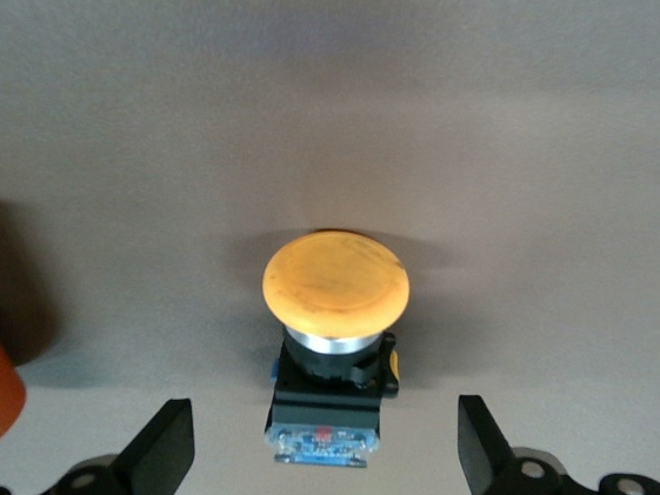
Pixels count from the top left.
The orange cylinder near (x=1, y=392) gets reached by a sideways scan starting at the image centre if the scan goes which way, left or right?
A. right
B. left
B
After turning this image a quarter turn counterclockwise, is the yellow-capped button near (x=333, y=283) below or above the orange cylinder near (x=1, y=392)?
A. below
B. above
B
